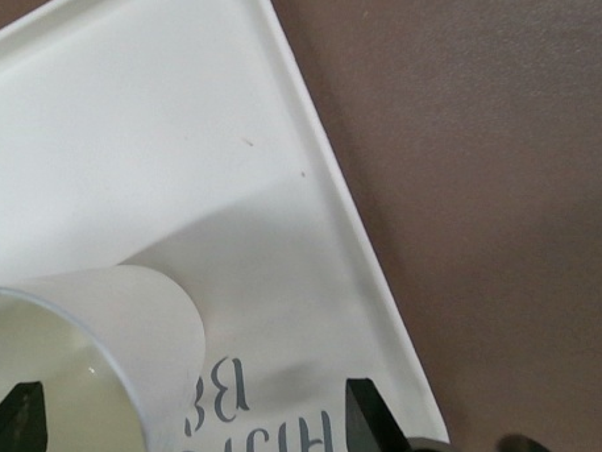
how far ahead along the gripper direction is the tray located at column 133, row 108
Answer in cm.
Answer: about 4.1cm
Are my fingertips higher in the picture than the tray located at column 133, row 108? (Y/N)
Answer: N
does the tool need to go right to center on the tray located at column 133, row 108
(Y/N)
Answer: N
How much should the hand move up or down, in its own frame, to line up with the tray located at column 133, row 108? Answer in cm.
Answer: 9.1cm up
